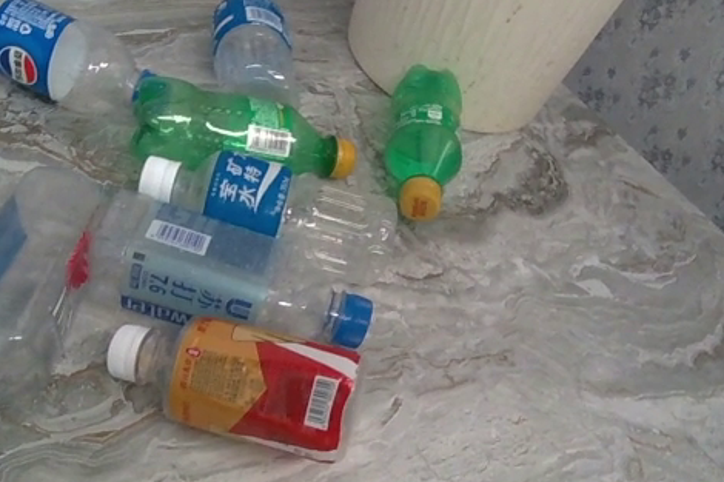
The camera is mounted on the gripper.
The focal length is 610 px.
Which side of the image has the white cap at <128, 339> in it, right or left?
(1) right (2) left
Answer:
(2)
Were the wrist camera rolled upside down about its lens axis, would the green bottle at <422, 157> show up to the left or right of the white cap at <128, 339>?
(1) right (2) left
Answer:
(2)
